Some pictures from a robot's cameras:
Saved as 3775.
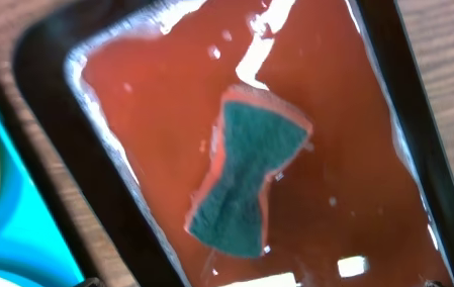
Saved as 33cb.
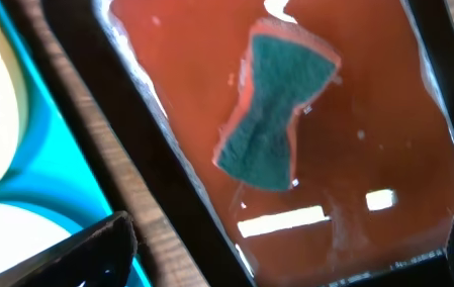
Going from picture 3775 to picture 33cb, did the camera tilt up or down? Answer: Down.
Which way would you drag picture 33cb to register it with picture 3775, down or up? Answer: Down.
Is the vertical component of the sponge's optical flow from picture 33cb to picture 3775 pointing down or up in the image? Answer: Down.
